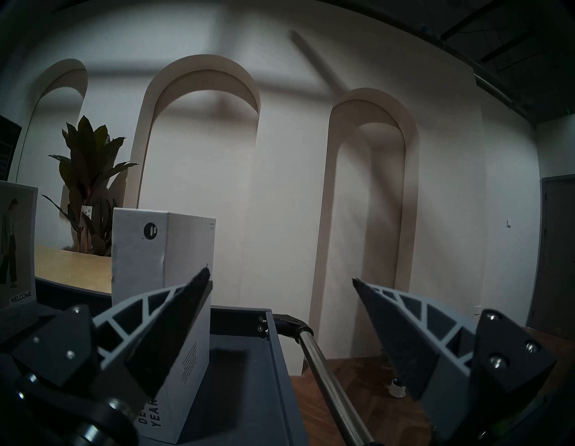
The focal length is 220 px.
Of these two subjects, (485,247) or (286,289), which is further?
(485,247)

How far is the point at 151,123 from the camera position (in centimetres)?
150.8

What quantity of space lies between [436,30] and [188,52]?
2.564 m

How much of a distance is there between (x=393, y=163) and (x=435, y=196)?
0.452 meters

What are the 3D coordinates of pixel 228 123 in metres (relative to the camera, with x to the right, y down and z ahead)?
(-0.429, -0.755, 1.625)

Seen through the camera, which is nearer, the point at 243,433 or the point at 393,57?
the point at 243,433

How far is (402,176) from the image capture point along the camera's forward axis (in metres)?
1.879

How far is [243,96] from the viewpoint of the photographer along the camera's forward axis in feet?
5.405

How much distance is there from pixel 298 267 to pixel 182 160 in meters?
1.156

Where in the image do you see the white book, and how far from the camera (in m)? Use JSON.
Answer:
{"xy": [140, 264], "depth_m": 0.164}

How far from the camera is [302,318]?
4.980 ft

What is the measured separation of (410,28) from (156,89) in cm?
247.8

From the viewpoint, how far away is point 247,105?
165.2 cm

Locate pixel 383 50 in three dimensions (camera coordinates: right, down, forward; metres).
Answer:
(0.881, -1.511, 1.678)

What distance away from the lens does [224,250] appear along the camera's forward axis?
1610mm

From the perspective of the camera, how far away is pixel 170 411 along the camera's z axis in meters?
0.167

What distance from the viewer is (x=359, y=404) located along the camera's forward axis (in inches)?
47.19

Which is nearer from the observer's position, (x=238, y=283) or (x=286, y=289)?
(x=286, y=289)
